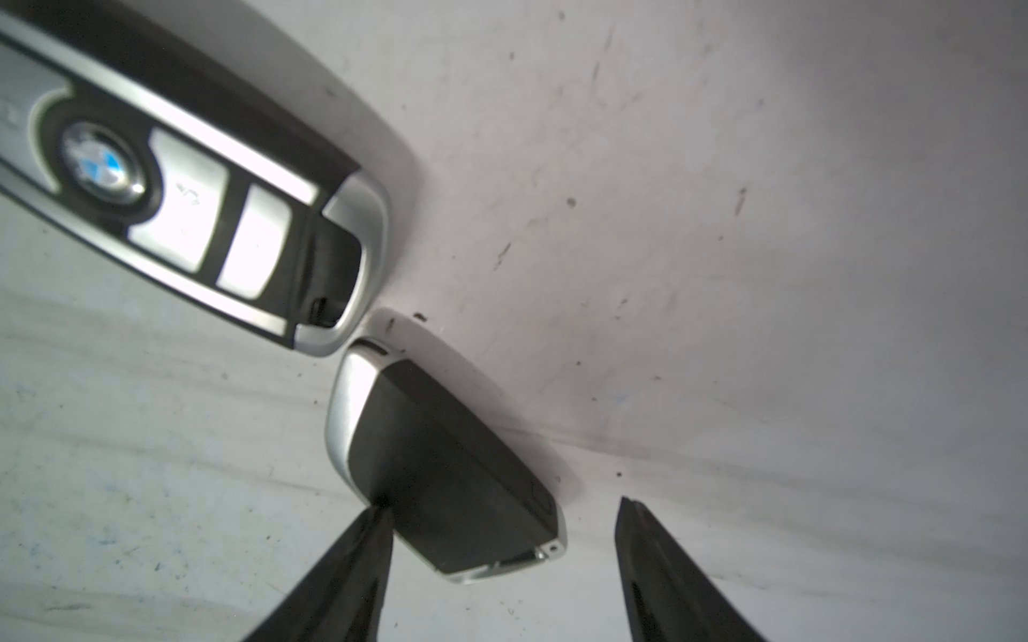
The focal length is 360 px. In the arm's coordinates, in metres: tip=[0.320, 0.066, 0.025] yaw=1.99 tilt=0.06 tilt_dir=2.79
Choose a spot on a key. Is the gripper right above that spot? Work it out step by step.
Key: at (434, 444)
Spot straight below the gripper: (503, 523)
Offset right in the image ≈ -0.017 m
Offset up in the image ≈ 0.024 m
Image right, in the arm's axes = (cos(yaw), sin(yaw)) = (cos(1.99), sin(1.99)) = (-0.407, 0.913)
Image up, in the arm's axes = (-sin(yaw), cos(yaw)) = (-0.913, -0.407)
Move = offset right * image right + offset up * image up = -0.017 * (-0.407, 0.913) + 0.024 * (-0.913, -0.407) = (-0.015, -0.025) m
Target = tip + move = (0.320, 0.066) + (-0.015, -0.025) = (0.305, 0.041) m
Distance to move = sqrt((-0.015)^2 + (-0.025)^2) = 0.029 m
Lined up (within 0.02 m)? 0.029 >= 0.02, so no
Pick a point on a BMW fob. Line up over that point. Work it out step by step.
BMW fob: at (167, 183)
Spot straight below the gripper: (503, 523)
Offset right in the image ≈ -0.055 m
Offset up in the image ≈ 0.079 m
Image right, in the arm's axes = (cos(yaw), sin(yaw)) = (cos(1.99), sin(1.99)) = (-0.407, 0.913)
Image up, in the arm's axes = (-sin(yaw), cos(yaw)) = (-0.913, -0.407)
Move = offset right * image right + offset up * image up = -0.055 * (-0.407, 0.913) + 0.079 * (-0.913, -0.407) = (-0.050, -0.082) m
Target = tip + move = (0.320, 0.066) + (-0.050, -0.082) = (0.270, -0.016) m
Distance to move = sqrt((-0.050)^2 + (-0.082)^2) = 0.096 m
Lined up to begin with (within 0.02 m)? 0.096 >= 0.02, so no
